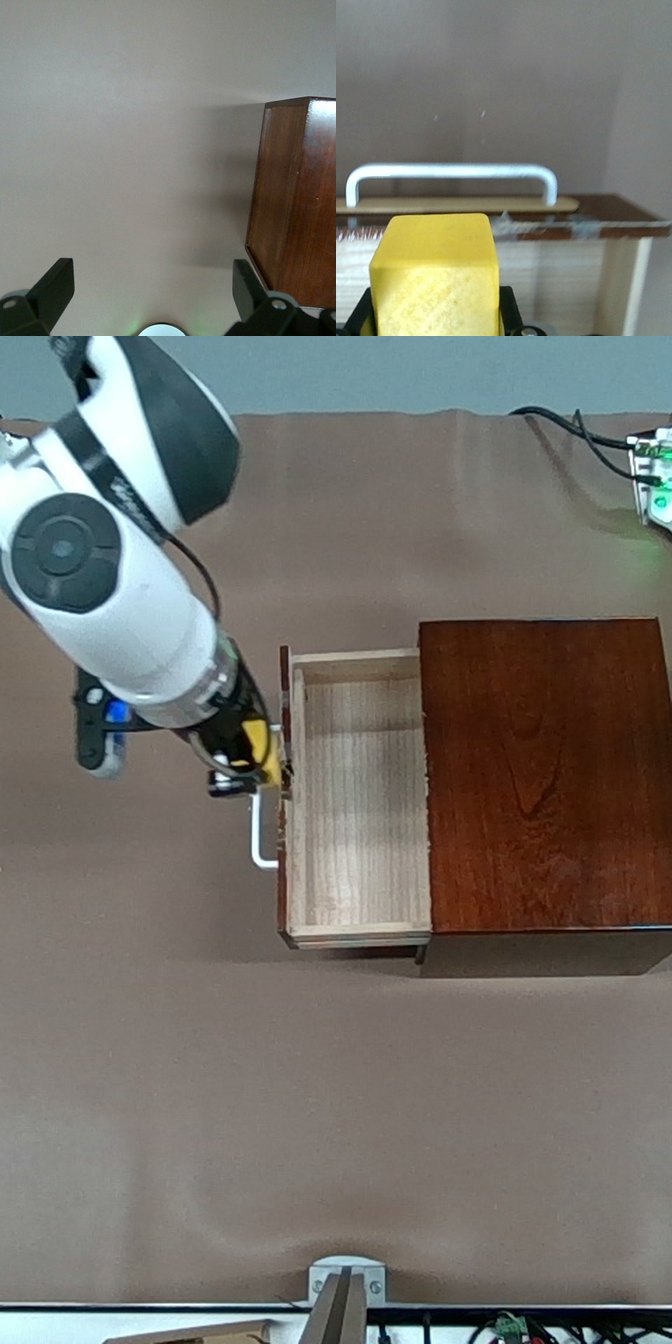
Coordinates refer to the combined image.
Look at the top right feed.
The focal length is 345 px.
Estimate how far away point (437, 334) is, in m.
0.138
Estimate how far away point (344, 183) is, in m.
0.407
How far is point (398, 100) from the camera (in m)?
0.383
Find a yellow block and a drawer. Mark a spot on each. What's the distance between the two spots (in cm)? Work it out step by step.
Yellow block: at (434, 289), depth: about 13.4 cm
Drawer: at (441, 205), depth: about 27.3 cm
Gap in the image plane: about 2.3 cm
Depth gap = 27.3 - 13.4 = 13.9 cm
Distance = sqrt(gap in the image plane^2 + depth gap^2) = sqrt(2.3^2 + 13.9^2) = 14.1 cm
